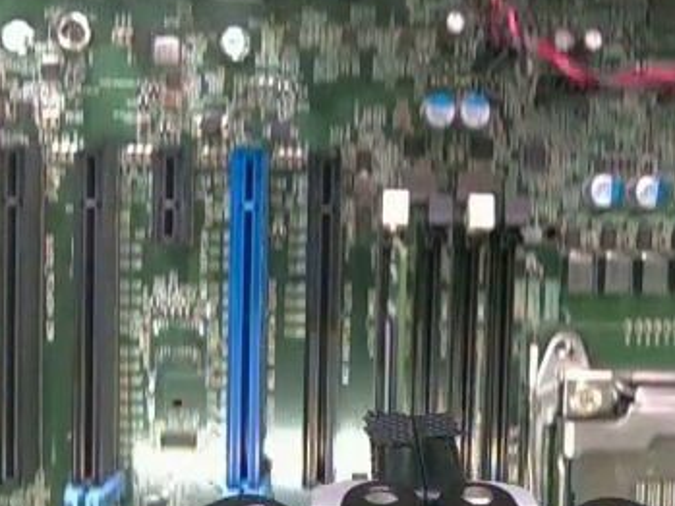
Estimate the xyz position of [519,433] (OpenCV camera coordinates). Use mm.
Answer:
(51, 51, 215)

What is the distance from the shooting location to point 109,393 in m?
0.22

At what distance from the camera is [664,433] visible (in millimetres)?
209

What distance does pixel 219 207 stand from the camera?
0.694ft

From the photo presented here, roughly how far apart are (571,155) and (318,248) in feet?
0.25

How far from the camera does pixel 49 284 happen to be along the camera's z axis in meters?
0.21

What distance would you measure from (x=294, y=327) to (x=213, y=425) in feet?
0.12

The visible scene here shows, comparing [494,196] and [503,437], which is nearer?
[494,196]

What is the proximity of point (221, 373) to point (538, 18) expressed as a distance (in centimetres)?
13.2

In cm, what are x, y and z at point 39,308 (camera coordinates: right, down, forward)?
(-8.1, 1.5, 21.4)

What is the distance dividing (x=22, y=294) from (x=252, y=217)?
0.07 meters

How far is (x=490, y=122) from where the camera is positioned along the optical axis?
20.8 centimetres

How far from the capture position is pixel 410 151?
0.684 ft

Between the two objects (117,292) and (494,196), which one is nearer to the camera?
(494,196)

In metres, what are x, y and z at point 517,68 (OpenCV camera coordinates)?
(0.050, -0.051, 0.207)

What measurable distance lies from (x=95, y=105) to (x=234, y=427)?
9.5cm

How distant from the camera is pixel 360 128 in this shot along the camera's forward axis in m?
0.21

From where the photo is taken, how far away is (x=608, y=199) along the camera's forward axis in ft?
0.66

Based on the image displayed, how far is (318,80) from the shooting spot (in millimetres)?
208

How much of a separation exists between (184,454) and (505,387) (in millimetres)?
91
